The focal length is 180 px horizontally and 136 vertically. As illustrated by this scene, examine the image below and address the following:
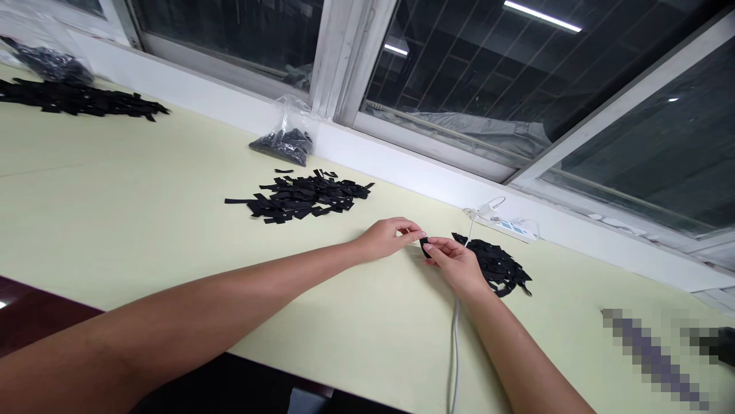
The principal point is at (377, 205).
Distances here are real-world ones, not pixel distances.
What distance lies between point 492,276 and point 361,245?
1.100 feet

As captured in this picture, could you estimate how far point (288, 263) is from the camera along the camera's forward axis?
0.222m

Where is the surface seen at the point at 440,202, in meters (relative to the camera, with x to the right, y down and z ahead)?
(0.225, -0.013, 0.658)

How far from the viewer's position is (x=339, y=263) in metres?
0.251

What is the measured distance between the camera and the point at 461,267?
0.296 metres

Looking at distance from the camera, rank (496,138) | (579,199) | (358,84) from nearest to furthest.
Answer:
(358,84) < (579,199) < (496,138)

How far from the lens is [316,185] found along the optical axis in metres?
0.441

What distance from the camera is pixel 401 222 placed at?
1.062 ft

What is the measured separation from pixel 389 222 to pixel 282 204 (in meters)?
0.230

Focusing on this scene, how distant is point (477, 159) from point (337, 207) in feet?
1.877

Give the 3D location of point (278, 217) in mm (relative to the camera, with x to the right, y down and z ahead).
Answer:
(-191, 31, 353)

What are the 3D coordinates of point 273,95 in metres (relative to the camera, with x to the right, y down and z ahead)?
(-0.363, -0.505, 0.638)

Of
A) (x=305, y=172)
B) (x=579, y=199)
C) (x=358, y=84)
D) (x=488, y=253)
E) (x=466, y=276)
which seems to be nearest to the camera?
(x=466, y=276)

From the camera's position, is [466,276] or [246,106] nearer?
[466,276]

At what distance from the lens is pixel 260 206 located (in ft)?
1.187

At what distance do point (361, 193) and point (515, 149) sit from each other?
2.390ft

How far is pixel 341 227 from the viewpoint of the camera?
1.242 ft

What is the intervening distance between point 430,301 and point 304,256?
0.227m

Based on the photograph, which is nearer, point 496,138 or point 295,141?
point 295,141

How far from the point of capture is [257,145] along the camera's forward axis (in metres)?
0.540

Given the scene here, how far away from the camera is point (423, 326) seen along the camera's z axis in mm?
264

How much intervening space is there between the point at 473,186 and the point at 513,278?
14.96 inches

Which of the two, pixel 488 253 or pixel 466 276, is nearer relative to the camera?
pixel 466 276
